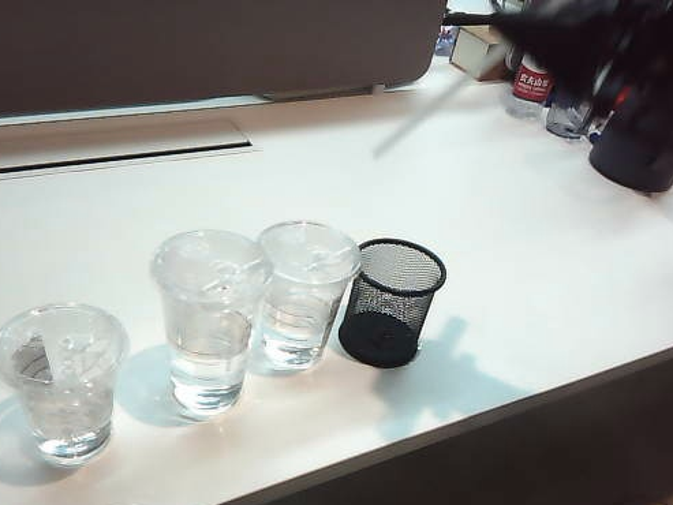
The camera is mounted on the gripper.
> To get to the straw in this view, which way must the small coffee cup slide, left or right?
right
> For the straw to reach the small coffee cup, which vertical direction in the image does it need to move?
down
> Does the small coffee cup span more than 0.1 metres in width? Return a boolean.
false
